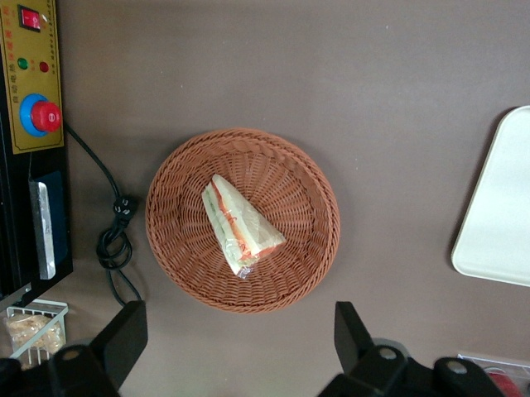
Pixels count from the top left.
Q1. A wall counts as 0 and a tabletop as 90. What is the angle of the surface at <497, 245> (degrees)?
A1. Approximately 89°.

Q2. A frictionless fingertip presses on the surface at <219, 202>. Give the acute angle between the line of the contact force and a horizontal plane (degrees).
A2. Approximately 41°.

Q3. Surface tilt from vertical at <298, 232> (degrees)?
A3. Approximately 86°.

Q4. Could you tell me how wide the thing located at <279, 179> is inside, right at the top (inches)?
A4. Approximately 10.8 inches.

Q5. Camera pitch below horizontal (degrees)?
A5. Approximately 73°.

